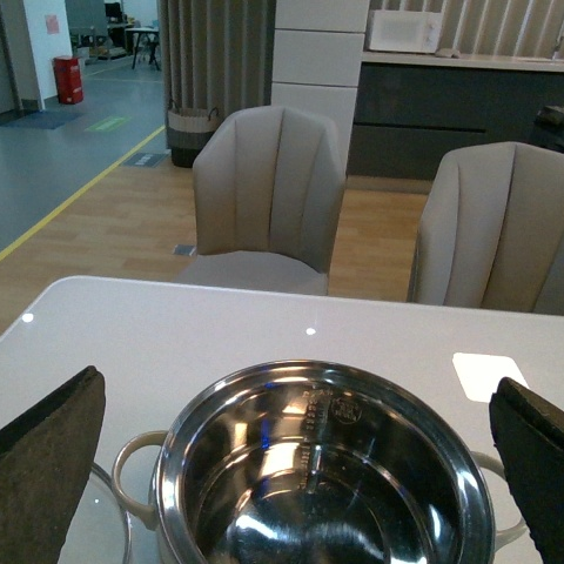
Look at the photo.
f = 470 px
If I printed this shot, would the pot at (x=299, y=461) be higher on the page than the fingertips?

No.

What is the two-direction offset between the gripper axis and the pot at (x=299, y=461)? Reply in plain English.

Aligning the claw with the pot at (x=299, y=461) in the gripper's own frame takes 3.5 cm right and 28.9 cm down.

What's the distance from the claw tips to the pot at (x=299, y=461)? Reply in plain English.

The pot at (x=299, y=461) sits 36.6 cm from the gripper's fingertips.

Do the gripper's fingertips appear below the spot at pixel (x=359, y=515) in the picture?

No.

